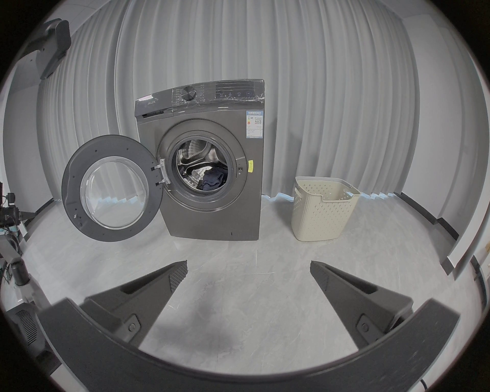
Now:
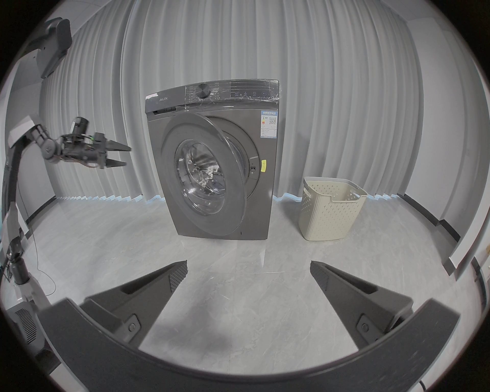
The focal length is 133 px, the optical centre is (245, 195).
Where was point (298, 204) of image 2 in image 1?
[291, 203]
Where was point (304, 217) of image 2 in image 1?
[296, 217]
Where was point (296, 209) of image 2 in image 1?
[289, 209]
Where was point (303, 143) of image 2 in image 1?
[296, 143]
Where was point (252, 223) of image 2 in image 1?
[242, 224]
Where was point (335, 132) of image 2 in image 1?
[328, 131]
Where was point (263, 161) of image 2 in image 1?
[250, 161]
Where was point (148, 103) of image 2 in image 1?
[137, 107]
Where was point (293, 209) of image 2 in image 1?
[286, 209]
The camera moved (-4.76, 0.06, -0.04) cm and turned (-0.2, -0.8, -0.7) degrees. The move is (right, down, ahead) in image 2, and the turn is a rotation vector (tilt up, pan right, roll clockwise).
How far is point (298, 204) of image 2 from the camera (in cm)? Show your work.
In image 1: (291, 203)
Lens distortion: small
Without the rotation = (291, 203) rotated by (0.2, 0.8, 0.7) degrees = (293, 203)
Shift in x = 293 - 298 = -5 px, too small to triangulate
Depth by eye ~ 119.3 cm
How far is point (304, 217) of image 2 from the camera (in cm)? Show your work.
In image 1: (296, 217)
Lens distortion: small
Without the rotation = (296, 217) rotated by (0.2, 0.8, 0.7) degrees = (298, 217)
Shift in x = 298 - 304 = -6 px, too small to triangulate
Depth by eye ~ 79.8 cm
